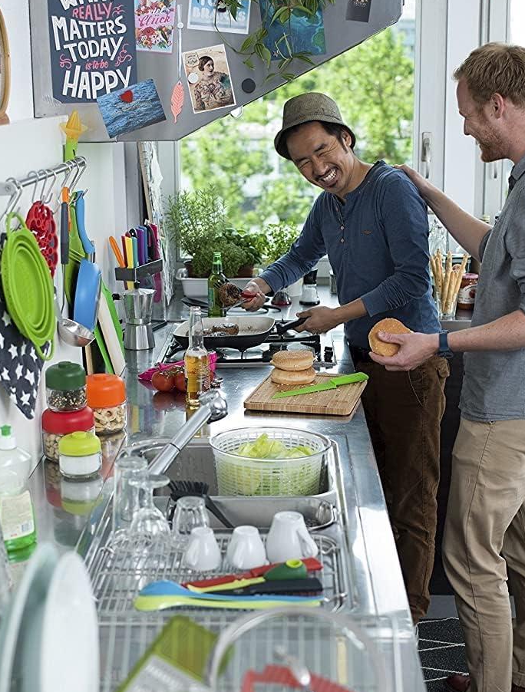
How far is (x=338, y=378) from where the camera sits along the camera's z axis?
2.88 m

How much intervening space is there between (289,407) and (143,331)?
0.77 metres

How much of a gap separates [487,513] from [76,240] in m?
1.14

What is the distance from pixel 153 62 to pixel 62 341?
2.24ft

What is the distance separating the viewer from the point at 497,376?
263cm

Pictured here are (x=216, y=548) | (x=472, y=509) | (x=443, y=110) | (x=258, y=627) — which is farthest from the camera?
(x=443, y=110)

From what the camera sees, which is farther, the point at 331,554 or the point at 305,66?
the point at 305,66

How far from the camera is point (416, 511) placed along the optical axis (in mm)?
3273

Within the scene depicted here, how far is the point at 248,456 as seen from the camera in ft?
7.18

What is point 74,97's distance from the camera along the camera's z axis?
259 centimetres

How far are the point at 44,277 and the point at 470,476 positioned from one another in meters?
1.12

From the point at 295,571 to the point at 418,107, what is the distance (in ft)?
10.2

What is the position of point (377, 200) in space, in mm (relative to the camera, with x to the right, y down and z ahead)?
(305, -386, 3128)

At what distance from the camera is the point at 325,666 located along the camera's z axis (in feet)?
4.16

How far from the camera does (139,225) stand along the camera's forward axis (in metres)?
4.05

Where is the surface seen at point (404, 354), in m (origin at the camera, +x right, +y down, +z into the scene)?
(0.33, 0.02, 2.72)

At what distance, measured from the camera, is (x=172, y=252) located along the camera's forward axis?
4451 mm

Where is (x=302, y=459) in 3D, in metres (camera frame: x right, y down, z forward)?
(0.07, 0.21, 2.14)

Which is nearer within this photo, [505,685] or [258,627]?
[258,627]

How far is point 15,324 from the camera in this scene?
2083 millimetres

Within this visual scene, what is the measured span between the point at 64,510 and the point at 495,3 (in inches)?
119

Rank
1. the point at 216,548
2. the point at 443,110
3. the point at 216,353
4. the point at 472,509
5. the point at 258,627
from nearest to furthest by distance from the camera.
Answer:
the point at 258,627 < the point at 216,548 < the point at 472,509 < the point at 216,353 < the point at 443,110
